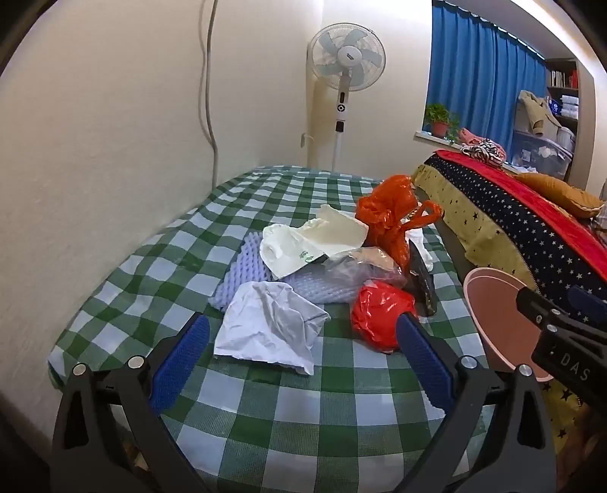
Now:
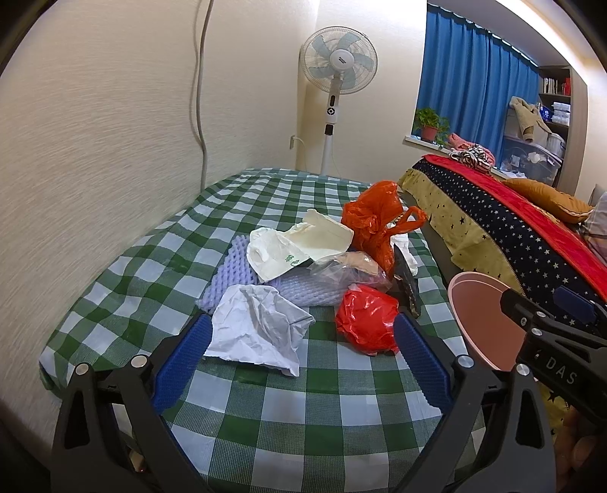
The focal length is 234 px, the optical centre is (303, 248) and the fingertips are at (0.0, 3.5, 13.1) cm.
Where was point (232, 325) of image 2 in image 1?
[244, 323]
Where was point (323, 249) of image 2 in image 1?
[337, 245]
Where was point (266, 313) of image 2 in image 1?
[280, 310]
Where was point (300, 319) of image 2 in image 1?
[314, 316]
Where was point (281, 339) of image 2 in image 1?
[295, 337]
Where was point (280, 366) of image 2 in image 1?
[294, 364]
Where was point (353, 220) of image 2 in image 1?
[367, 215]
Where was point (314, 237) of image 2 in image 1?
[328, 233]
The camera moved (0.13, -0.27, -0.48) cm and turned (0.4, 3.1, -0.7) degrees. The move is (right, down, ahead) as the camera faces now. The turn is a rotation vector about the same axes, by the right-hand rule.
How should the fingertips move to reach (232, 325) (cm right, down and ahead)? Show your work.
Match in image 1: (244, 323)
Lens distortion: small
Without the rotation = (244, 323) rotated by (-0.4, -3.1, 0.7) degrees = (229, 325)
Disparity in x = 229 − 232 = -3 px, too small to triangulate
Estimated depth ≈ 18.6 cm
Right of the camera ≈ -6.1 cm
Down from the camera ≈ 6.6 cm
From the fingertips = (right, down, depth) − fingertips = (-6.1, 6.6, 18.6) − (0.0, 3.5, 13.1) = (-6.1, 3.1, 5.5) cm
Would the fingertips close on that exact spot? no
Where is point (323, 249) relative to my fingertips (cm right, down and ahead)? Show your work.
Match in image 1: (337, 245)
Lens distortion: small
Without the rotation = (337, 245) rotated by (-0.4, -3.1, 0.7) degrees = (324, 247)
Disparity in y = 247 − 249 = -2 px, too small to triangulate
Estimated depth ≈ 29.9 cm
Right of the camera = (x − centre x) × depth ÷ focal length = (323 − 303) × 29.9 ÷ 234 = 2.6 cm
Down from the camera = (y − centre y) × depth ÷ focal length = (249 − 248) × 29.9 ÷ 234 = 0.1 cm
From the fingertips = (right, down, depth) − fingertips = (2.6, 0.1, 29.9) − (0.0, 3.5, 13.1) = (2.6, -3.4, 16.8) cm
Would the fingertips close on that exact spot? no
